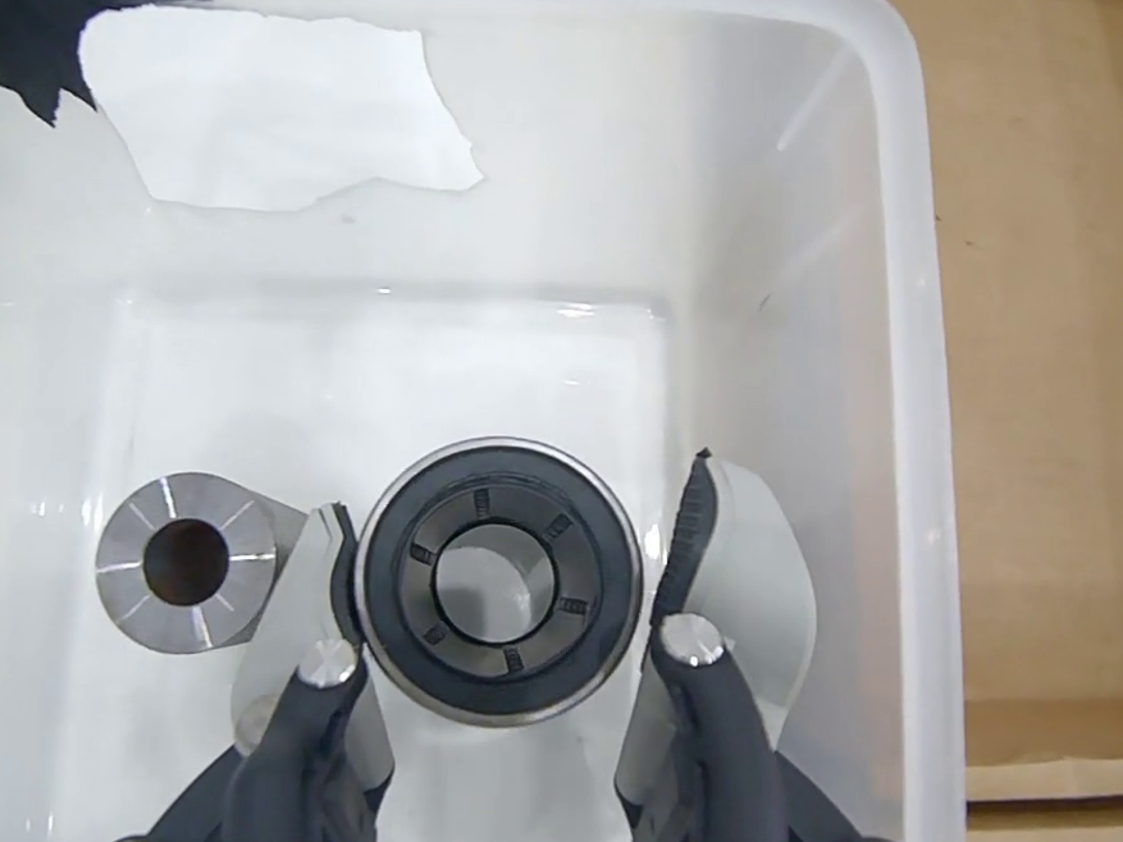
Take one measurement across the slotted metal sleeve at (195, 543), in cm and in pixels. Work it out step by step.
Actual span ≈ 3.8 cm
Edges: (149, 649), (224, 479)
Apparent span = √((224 - 149)² + (649 - 479)²) = 186 px
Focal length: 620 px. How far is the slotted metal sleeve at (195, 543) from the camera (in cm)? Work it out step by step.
Depth = focal length · actual span / apparent span = 620 · 3.8 / 186 = 12.7 cm
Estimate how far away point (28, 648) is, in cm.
16.9
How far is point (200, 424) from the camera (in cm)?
18.2
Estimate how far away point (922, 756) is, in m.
0.083
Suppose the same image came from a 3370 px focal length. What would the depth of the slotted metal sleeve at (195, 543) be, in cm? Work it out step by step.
Depth = focal length · actual span / apparent span = 3370 · 3.8 / 186 = 68.8 cm
